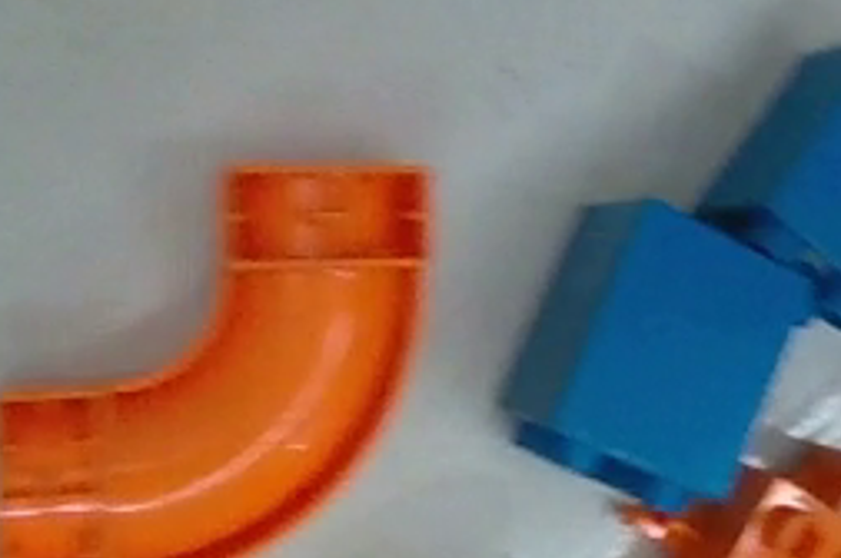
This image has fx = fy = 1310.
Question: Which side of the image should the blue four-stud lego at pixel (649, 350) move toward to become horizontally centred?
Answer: left

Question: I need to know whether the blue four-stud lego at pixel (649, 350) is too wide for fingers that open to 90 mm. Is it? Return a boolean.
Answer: false

